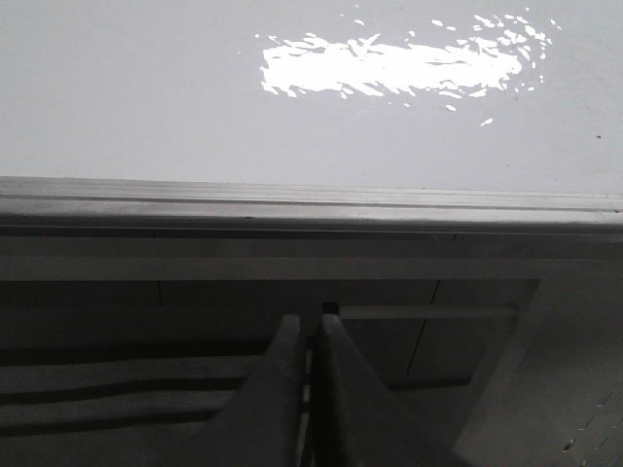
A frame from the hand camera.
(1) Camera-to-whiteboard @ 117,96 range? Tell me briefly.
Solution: 0.237 m.
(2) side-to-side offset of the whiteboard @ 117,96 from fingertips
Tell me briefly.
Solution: Just about 0.093 m to the left.
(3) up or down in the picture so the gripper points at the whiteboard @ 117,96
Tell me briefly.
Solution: Direction: up.
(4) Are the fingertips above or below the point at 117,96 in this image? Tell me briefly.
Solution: In the image, the fingertips are below the point at 117,96.
